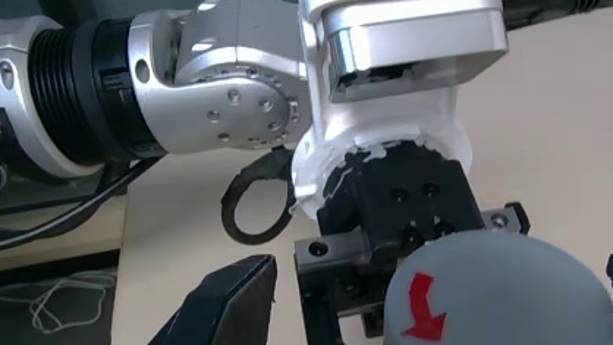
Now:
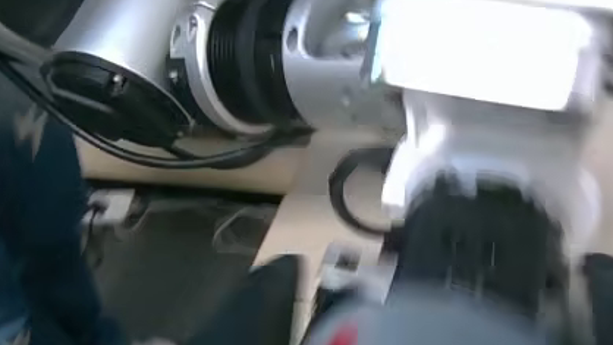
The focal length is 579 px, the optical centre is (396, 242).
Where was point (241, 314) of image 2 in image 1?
on the gripper
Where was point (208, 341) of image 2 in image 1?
on the gripper
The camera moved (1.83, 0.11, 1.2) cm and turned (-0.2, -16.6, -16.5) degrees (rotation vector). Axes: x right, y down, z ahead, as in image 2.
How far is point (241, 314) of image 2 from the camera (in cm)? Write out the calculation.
Match in image 1: it moves with the camera, so can't triangulate
Depth by eye ≈ 9.8 cm
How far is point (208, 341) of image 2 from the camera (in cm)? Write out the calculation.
Match in image 1: it moves with the camera, so can't triangulate
Depth by eye ≈ 9.1 cm
